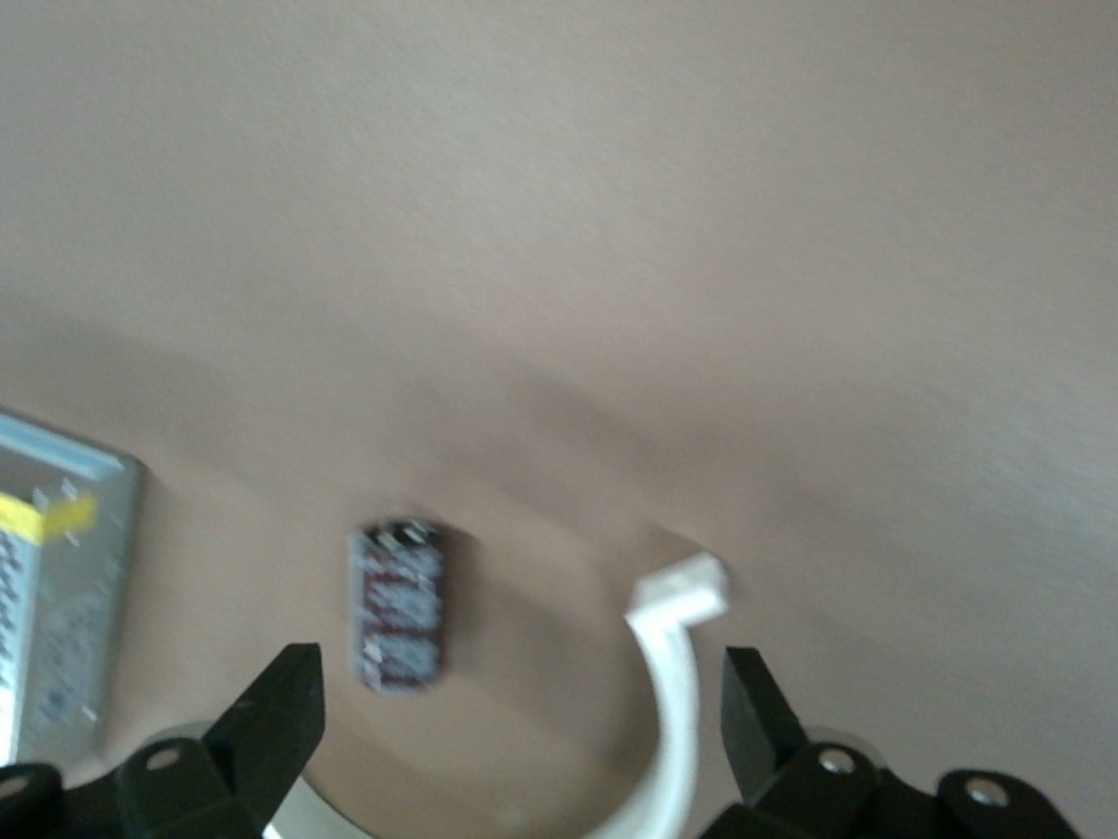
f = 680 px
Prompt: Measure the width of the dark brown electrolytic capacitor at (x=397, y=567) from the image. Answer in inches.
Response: 1.0

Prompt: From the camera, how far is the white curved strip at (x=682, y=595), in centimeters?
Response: 18.5

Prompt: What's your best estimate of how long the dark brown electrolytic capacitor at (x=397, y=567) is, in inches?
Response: 2.0

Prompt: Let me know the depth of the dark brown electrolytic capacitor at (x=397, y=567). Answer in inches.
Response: 7.8

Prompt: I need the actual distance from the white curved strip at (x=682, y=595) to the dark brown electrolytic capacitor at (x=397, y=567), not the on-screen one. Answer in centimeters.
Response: 8.3

